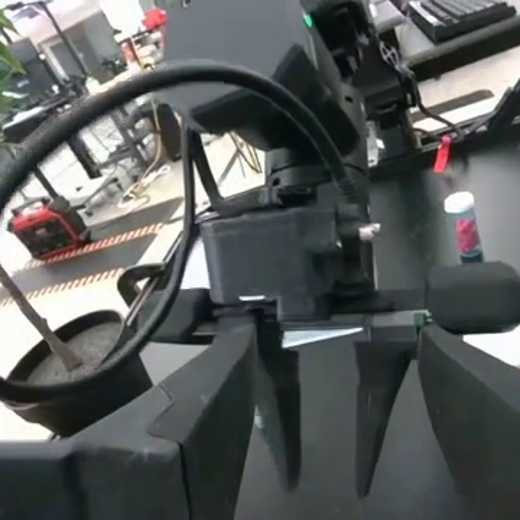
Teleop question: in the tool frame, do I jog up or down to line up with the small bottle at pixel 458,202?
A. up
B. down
B

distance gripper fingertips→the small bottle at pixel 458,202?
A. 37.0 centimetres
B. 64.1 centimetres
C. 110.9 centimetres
A

